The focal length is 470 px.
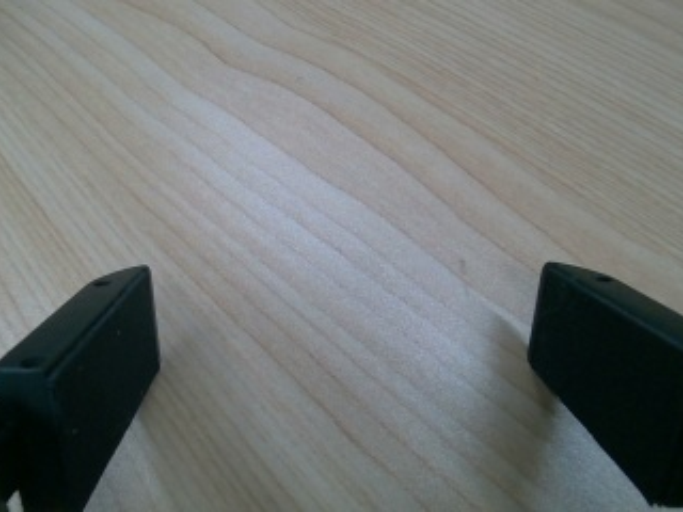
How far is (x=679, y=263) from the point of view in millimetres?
120

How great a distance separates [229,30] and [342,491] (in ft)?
0.462

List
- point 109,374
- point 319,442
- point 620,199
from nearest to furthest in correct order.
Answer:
point 109,374
point 319,442
point 620,199

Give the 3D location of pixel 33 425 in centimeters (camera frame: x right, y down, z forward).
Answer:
(-3.7, 2.1, 5.3)

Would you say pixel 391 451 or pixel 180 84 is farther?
pixel 180 84

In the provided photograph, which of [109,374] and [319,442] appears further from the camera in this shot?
[319,442]

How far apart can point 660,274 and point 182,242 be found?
0.117 metres

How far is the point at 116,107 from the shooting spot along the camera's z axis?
132 millimetres

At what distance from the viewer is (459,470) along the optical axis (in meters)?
0.093

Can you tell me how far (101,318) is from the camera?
65mm

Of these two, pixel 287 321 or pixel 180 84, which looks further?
pixel 180 84

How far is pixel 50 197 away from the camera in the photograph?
11.6cm

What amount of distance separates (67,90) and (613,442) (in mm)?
159

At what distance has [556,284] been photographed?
0.084 meters

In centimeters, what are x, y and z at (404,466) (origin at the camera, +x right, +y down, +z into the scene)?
(1.2, 4.2, 9.3)

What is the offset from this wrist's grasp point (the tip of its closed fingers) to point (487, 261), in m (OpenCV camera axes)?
(0.036, -0.005, 0.004)

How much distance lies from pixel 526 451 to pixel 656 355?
41 mm

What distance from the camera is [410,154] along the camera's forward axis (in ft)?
0.430

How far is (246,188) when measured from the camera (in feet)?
0.399

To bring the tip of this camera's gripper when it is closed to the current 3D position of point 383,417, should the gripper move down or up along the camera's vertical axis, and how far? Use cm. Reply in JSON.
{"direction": "down", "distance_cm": 2.7}

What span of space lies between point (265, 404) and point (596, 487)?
6.7 centimetres

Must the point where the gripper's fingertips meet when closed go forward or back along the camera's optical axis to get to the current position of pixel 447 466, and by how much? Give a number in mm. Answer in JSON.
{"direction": "back", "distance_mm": 19}

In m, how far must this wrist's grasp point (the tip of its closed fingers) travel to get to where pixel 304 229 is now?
0.016

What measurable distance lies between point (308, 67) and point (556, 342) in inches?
4.24

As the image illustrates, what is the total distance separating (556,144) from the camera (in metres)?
0.137

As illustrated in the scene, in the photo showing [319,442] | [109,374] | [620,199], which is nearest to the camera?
[109,374]

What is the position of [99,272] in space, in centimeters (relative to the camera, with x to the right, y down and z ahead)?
(-5.8, 0.4, 10.7)
